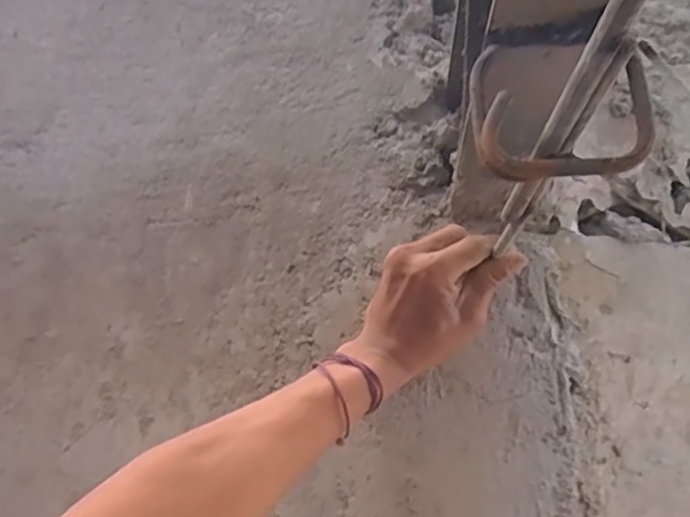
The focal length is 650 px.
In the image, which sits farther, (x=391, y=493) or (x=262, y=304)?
(x=262, y=304)

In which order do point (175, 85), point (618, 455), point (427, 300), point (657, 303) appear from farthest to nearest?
1. point (175, 85)
2. point (657, 303)
3. point (618, 455)
4. point (427, 300)

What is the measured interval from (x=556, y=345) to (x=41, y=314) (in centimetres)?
41.5

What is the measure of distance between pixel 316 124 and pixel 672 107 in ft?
1.083

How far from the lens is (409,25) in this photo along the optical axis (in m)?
0.597

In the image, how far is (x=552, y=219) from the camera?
0.534 metres

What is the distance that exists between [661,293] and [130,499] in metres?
0.436

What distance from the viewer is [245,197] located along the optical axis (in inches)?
21.60

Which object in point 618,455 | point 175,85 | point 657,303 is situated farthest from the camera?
point 175,85

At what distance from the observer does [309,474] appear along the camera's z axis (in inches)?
18.53

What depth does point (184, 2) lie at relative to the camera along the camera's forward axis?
61.7cm

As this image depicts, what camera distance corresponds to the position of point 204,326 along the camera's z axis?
1.681ft

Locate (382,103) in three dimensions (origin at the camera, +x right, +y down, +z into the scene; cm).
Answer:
(3.2, -13.5, 56.6)

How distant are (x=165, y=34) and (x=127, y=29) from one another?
0.126 feet

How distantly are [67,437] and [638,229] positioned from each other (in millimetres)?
491

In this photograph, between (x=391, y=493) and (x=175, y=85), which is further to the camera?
(x=175, y=85)

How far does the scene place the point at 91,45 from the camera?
61.1 centimetres

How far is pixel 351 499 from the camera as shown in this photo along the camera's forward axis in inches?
18.29

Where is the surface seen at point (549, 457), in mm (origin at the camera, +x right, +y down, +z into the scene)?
(147, 143, 463)

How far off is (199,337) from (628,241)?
0.360 m

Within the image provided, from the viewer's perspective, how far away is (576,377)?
48.4 cm

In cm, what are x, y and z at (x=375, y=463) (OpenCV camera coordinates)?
(2.2, 15.0, 47.0)

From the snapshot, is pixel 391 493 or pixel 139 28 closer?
pixel 391 493
